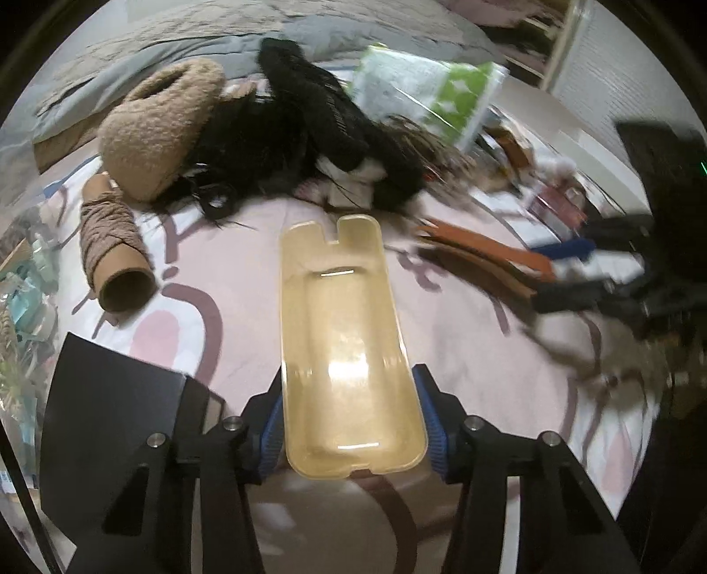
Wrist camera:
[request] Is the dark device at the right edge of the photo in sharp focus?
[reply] No, it looks blurry.
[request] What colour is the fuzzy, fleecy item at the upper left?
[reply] Beige or tan
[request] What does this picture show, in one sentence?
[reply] A wrist or gripper camera view of dark jaws around a plastic tray, above a patterned cloth strewn with assorted household items.
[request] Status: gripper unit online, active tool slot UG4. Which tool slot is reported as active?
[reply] The active tool slot is UG4.
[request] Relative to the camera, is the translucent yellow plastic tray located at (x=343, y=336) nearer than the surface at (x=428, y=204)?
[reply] yes
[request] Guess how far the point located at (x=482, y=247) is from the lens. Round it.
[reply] 15 centimeters
